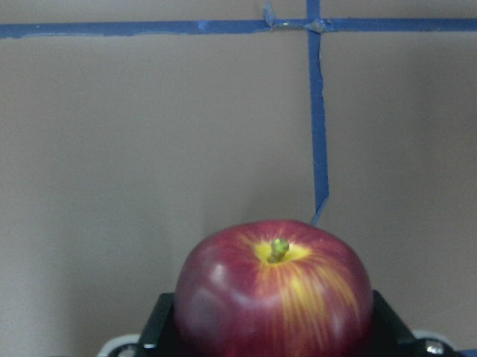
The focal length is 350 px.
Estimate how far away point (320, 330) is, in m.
0.130
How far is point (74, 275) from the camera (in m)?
0.223
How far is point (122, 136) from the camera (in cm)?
23.0
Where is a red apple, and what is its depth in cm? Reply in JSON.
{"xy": [273, 298], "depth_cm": 13.4}
